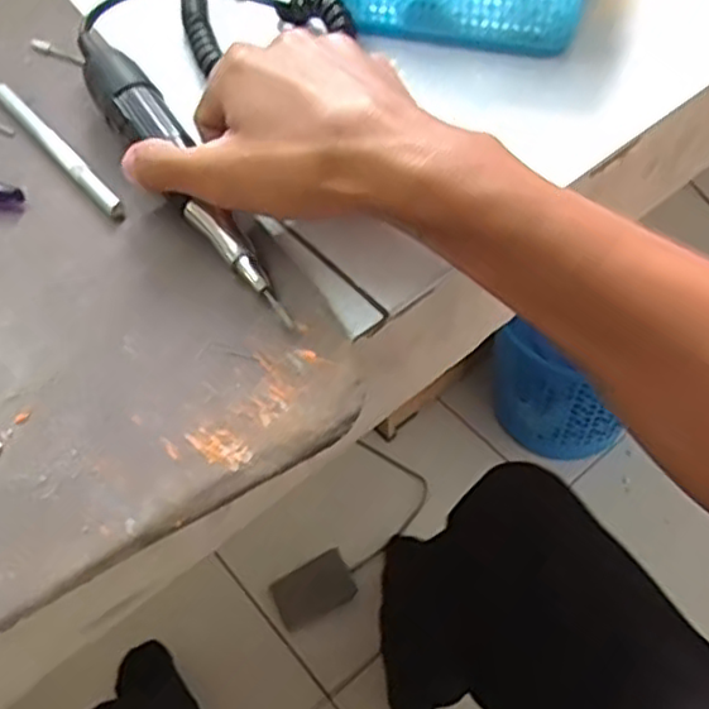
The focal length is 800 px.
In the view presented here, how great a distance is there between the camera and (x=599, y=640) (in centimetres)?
53.2

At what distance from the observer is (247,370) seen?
1.003 ft

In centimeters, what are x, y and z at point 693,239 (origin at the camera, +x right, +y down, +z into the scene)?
(58.3, -19.8, 138.0)

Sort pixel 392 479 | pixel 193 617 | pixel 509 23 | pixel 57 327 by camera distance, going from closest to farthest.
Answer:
pixel 57 327 → pixel 509 23 → pixel 193 617 → pixel 392 479

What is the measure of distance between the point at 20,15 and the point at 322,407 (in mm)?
310

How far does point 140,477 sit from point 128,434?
0.060 ft

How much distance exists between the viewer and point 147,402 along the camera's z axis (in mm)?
299

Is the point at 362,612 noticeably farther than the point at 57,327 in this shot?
Yes

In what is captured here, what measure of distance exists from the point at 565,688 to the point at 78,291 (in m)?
0.397

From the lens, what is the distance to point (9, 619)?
25.6 centimetres

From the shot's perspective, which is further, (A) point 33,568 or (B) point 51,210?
(B) point 51,210

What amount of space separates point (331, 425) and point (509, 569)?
1.116ft

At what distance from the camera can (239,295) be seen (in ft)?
1.064

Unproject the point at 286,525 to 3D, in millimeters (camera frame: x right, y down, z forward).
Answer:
(-91, 226, 1061)

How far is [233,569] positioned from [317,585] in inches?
4.57

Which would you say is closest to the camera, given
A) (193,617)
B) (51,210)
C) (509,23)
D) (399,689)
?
(51,210)

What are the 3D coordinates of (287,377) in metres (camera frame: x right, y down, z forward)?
(-0.025, 0.009, 0.305)

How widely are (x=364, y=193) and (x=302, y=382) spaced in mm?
74

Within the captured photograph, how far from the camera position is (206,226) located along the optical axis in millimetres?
336

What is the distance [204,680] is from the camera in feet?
3.108

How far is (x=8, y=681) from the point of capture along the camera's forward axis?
30.1 centimetres

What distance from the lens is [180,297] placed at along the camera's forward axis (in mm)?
324

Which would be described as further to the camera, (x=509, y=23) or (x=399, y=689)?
(x=399, y=689)
